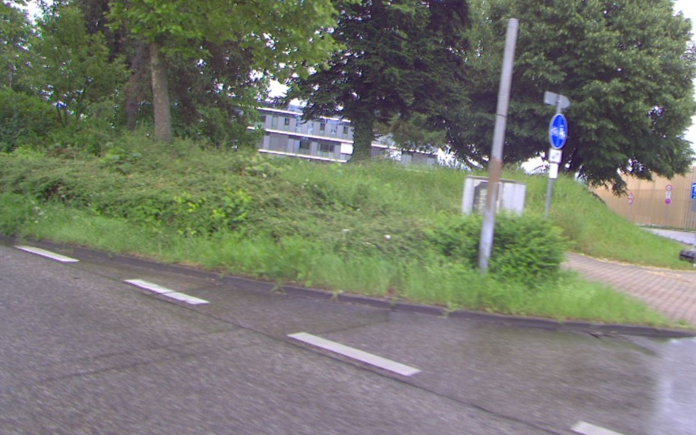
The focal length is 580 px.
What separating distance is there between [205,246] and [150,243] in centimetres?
86

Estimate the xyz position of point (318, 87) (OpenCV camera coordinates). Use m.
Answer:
(-1.19, -5.39, 25.26)

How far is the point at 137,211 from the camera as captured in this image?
9.92 meters

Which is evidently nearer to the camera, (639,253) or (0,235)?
(0,235)

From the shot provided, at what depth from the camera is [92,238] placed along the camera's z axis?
381 inches

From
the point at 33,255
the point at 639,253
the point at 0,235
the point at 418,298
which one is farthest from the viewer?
the point at 639,253

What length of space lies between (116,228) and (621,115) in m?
22.1

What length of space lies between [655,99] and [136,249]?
23.5m

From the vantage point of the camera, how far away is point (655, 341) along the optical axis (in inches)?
303

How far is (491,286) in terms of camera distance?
801cm

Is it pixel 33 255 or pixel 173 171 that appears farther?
pixel 173 171

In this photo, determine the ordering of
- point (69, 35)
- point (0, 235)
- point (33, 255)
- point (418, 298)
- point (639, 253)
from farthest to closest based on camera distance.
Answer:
point (69, 35)
point (639, 253)
point (0, 235)
point (33, 255)
point (418, 298)

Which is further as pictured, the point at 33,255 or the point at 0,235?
the point at 0,235

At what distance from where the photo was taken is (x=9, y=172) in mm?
11994

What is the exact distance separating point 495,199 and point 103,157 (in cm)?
826

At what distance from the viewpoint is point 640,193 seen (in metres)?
65.6

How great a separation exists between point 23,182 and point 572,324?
9.80 metres

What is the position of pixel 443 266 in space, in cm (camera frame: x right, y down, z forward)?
(142, 71, 853)

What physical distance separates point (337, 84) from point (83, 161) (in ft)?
45.9

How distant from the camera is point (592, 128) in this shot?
23.9 metres

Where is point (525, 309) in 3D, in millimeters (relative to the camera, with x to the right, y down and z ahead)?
(2520, 1261, 8031)

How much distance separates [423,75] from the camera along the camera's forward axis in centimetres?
2341

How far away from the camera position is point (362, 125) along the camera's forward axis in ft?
83.6
